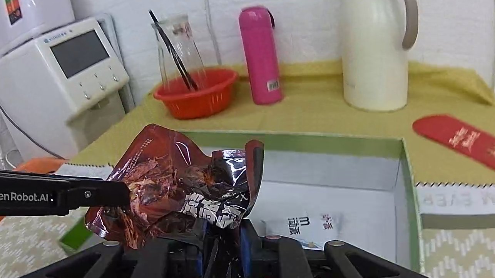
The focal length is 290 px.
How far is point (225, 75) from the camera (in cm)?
63.7
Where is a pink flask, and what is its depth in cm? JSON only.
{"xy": [256, 24], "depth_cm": 50.8}
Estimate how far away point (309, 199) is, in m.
0.307
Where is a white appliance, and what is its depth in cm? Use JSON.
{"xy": [58, 86], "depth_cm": 58.0}
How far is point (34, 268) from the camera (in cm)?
28.1
